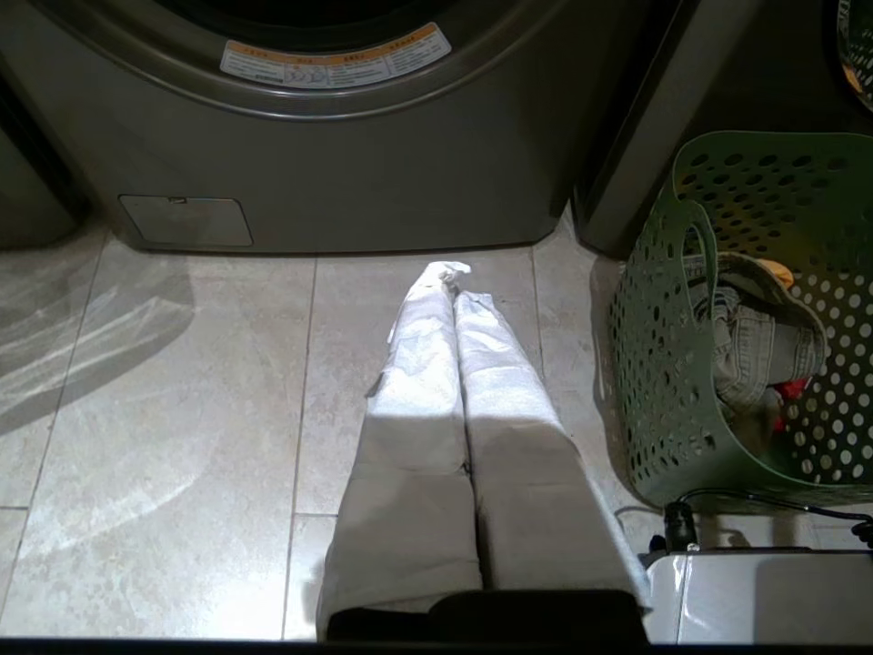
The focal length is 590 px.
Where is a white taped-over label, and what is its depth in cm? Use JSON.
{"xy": [366, 66], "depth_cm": 62.3}
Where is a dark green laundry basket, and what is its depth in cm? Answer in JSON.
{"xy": [822, 203], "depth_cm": 69.6}
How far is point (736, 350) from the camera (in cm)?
67.6
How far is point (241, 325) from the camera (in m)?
0.853
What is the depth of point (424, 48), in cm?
60.9
